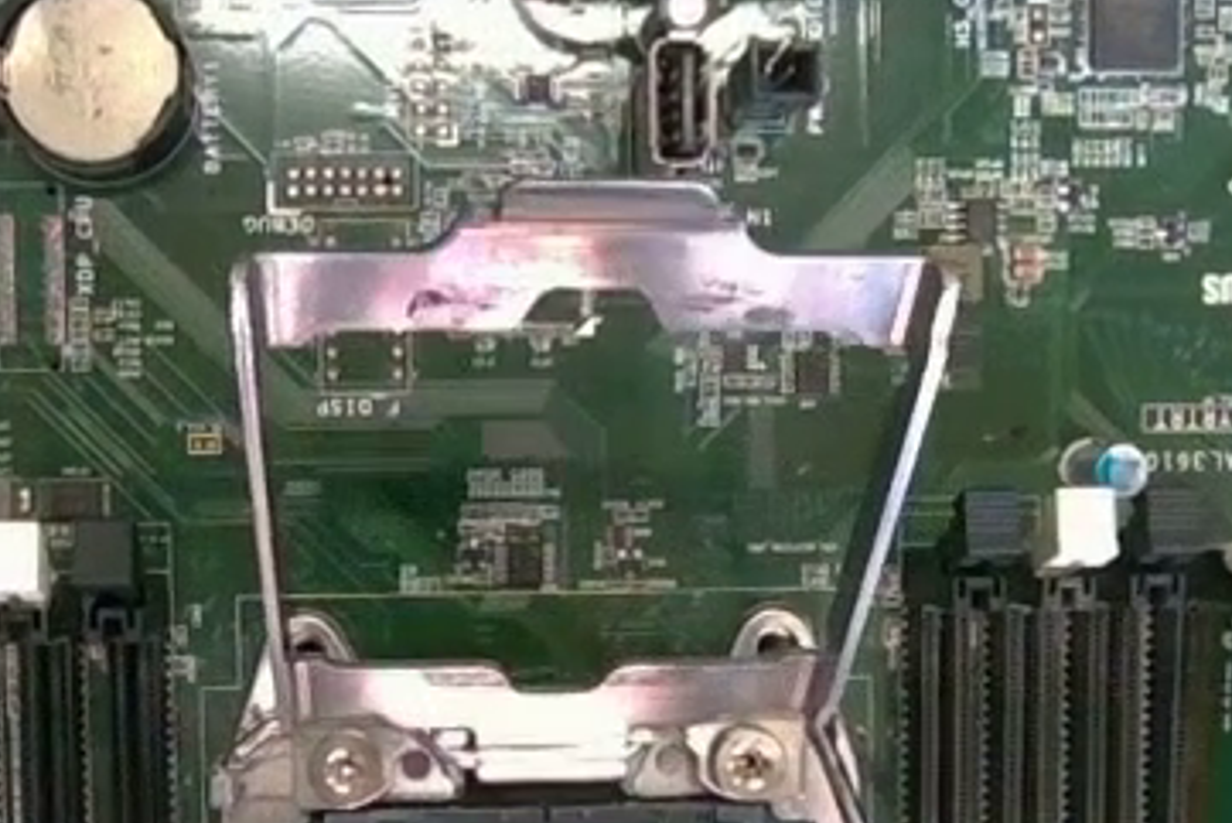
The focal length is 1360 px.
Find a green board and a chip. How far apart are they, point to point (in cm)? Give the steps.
Green board: pixel (557, 503), depth: about 16.0 cm
Chip: pixel (1134, 8), depth: about 16.1 cm
Gap in the image plane: about 9.1 cm
Depth gap = 16.1 - 16.0 = 0.1 cm
Straight-line distance = sqrt(gap in the image plane^2 + depth gap^2) = sqrt(9.1^2 + 0.1^2) = 9.1 cm
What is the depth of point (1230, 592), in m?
0.153
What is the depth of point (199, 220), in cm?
15.7
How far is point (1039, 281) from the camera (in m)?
0.161
